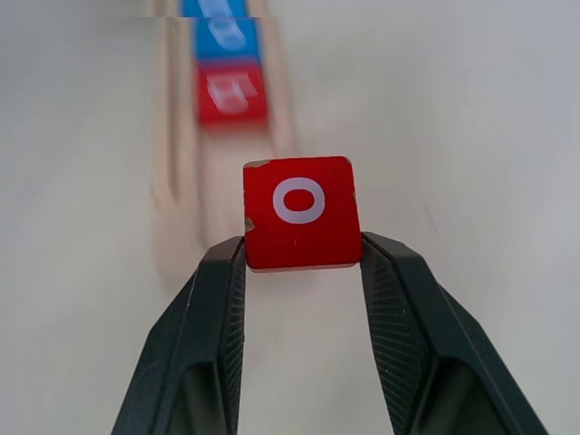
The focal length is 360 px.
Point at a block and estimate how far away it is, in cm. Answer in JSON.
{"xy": [299, 199], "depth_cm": 10.2}
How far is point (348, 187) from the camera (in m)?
0.104
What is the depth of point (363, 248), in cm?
9.6
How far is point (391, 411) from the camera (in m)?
0.075
